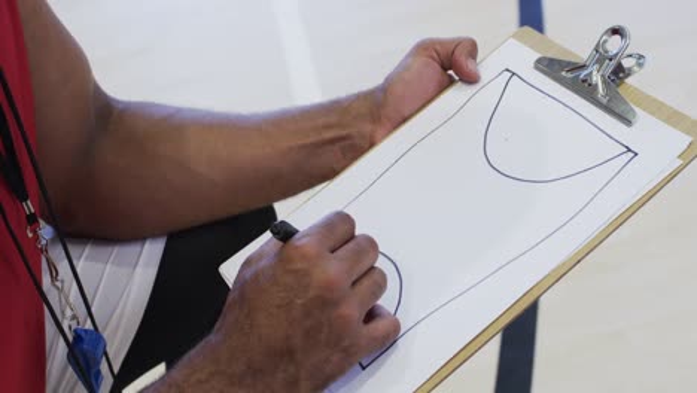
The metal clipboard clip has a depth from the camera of 34.7 inches.
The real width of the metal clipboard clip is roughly 3.5 inches.
